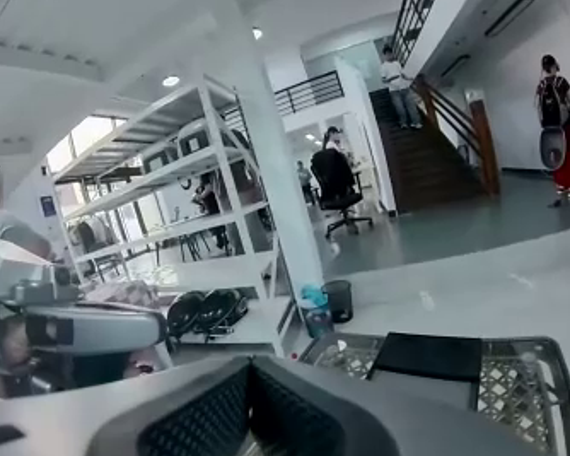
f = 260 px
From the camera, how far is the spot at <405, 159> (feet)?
14
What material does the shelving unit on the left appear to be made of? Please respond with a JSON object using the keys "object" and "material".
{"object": "shelving unit", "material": "metal"}
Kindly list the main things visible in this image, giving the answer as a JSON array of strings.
["shelving unit", "column", "office chair", "staircase", "railing", "people", "waste bin", "ceiling lights"]
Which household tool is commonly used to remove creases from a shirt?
A clothes iron
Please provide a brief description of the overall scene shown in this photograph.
The photograph shows a bright indoor workspace seen at a tilt through a wide-angle lens. White metal shelving stands on the left beside a pale column, while a staircase with a person on it rises in the background. Another person stands at the far right, and dark gripper-like parts and a patterned, basket-like item appear in the foreground.
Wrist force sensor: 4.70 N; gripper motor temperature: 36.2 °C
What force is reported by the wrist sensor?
4.70 N
